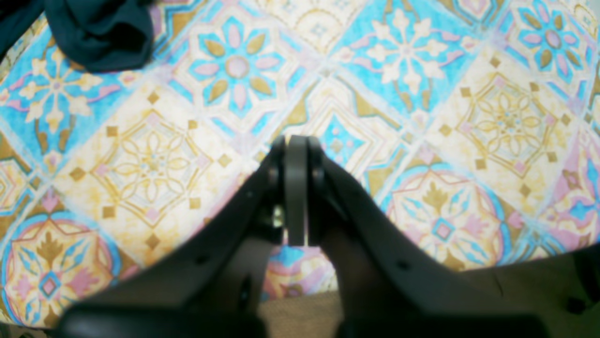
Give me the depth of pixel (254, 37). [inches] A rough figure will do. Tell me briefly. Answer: 7 inches from the camera.
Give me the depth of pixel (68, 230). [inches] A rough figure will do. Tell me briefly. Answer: 6 inches from the camera.
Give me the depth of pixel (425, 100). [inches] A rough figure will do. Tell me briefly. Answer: 7 inches from the camera.
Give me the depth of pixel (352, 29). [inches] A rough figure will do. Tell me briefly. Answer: 7 inches from the camera.
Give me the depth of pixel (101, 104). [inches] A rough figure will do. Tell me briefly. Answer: 7 inches from the camera.
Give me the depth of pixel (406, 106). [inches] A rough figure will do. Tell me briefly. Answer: 7 inches from the camera.
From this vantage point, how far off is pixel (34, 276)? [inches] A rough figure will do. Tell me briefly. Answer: The camera is 6 inches from pixel (34, 276).
